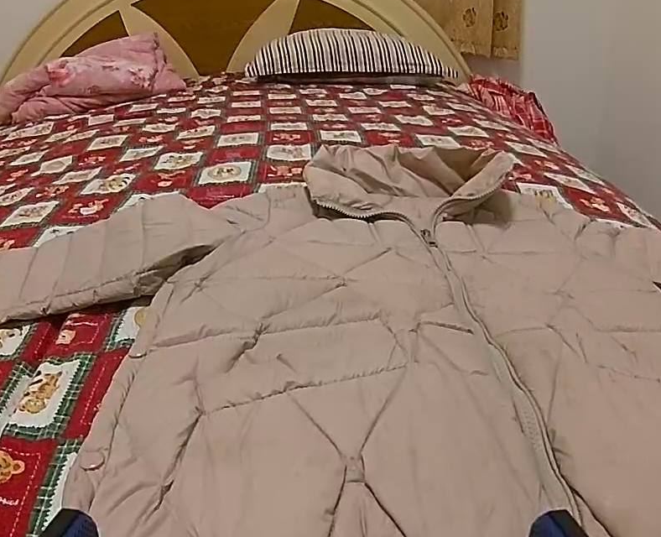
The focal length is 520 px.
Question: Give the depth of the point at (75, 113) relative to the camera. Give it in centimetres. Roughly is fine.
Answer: 125 cm.

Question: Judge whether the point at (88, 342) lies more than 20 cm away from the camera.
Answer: Yep.

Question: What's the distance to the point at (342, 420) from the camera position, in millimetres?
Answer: 283 mm.

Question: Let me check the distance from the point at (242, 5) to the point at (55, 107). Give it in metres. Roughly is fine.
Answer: 0.72 m.

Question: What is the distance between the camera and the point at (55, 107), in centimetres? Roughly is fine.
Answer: 126 cm.

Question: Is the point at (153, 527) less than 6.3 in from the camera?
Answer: Nope.

